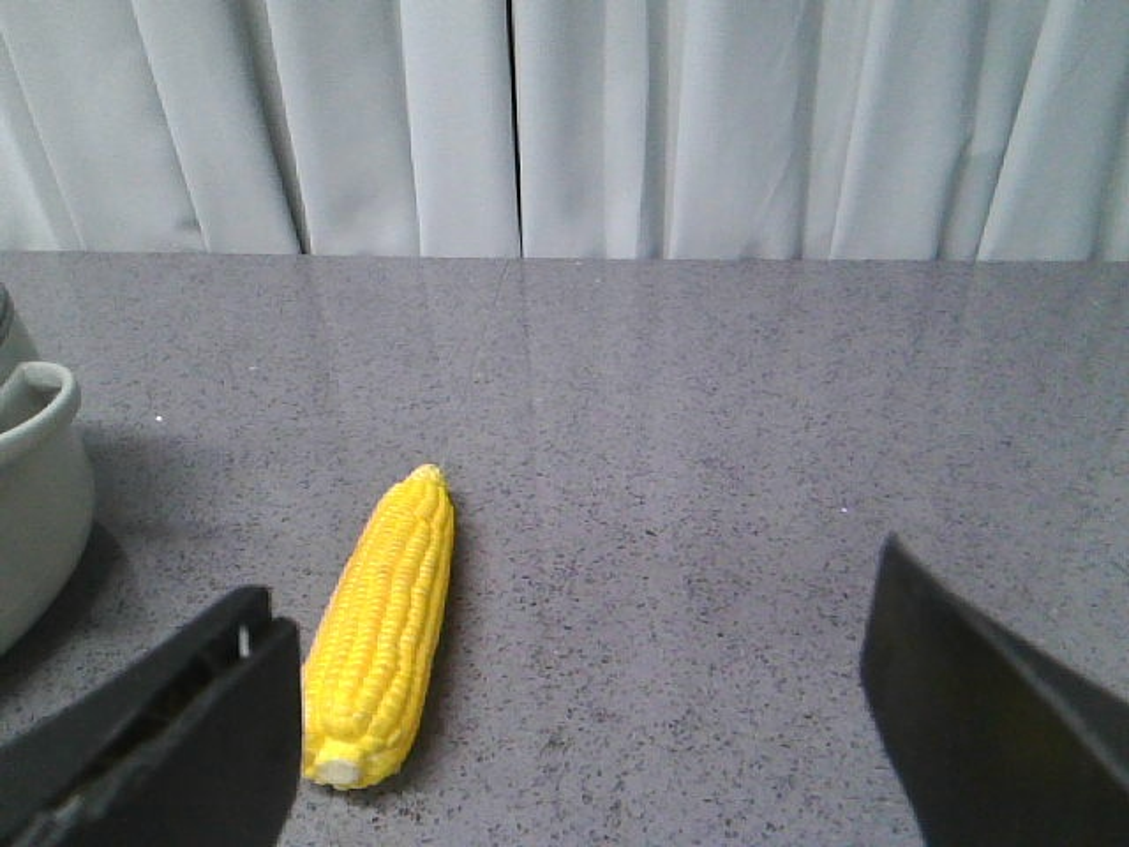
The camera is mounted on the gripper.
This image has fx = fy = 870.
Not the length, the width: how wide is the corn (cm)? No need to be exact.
5
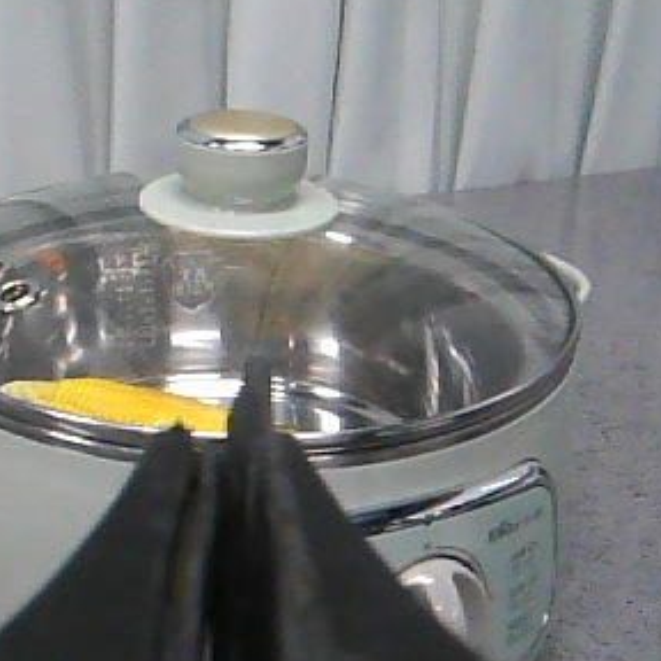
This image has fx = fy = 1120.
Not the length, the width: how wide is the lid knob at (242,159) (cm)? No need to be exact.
4
